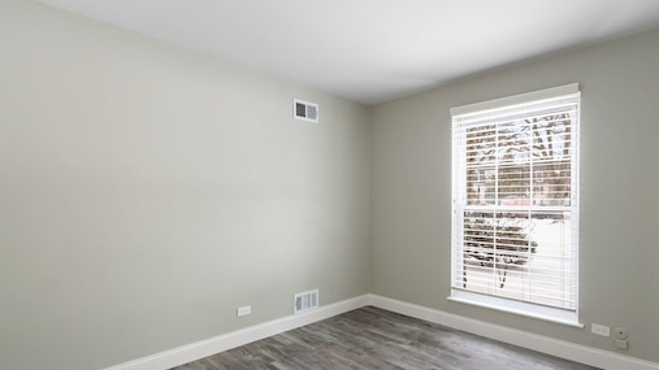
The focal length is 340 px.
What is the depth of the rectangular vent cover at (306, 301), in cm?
373.6
